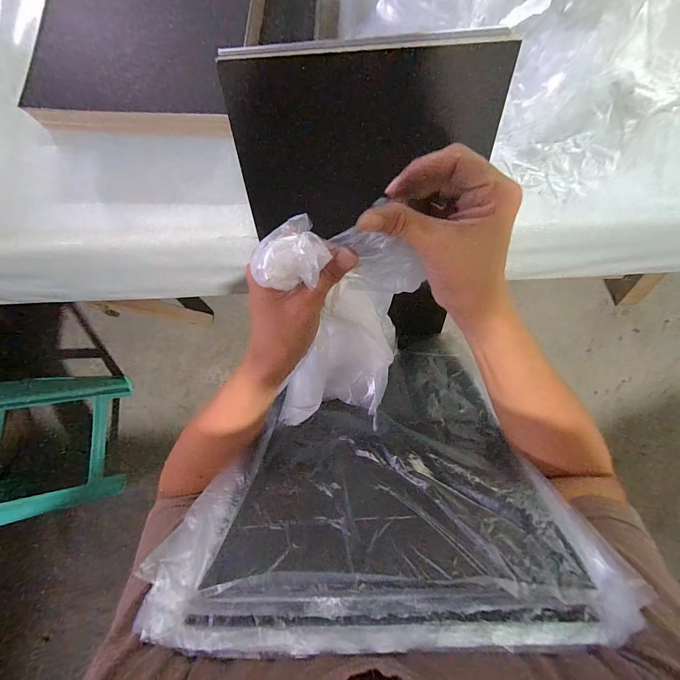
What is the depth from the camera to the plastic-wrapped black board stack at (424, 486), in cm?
30.4
